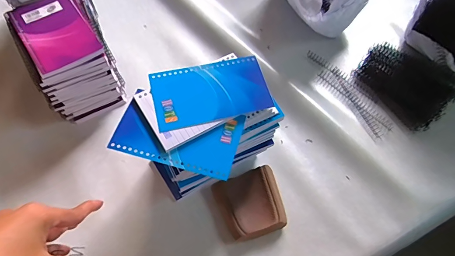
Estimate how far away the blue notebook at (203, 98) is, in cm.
36.4
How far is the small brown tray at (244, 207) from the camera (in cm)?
44.1
